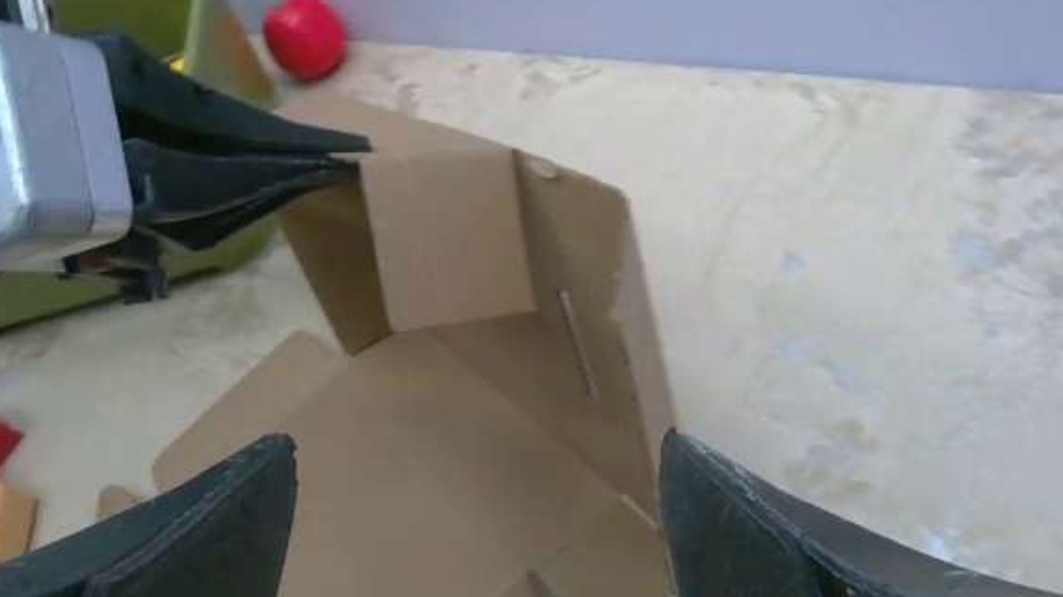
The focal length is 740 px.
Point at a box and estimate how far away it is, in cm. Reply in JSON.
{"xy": [477, 428], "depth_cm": 46.3}
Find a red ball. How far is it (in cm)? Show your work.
Pixel: (304, 30)
Opposite edges: (278, 64), (332, 10)
Apparent size = sqrt((332 - 278)**2 + (64 - 10)**2) = 76 px
True size ~ 7.3 cm
Depth = focal length * true size / apparent size = 740 * 7.3 / 76 = 71.1 cm
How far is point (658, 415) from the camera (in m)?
0.281
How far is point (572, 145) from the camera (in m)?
0.603
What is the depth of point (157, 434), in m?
0.572
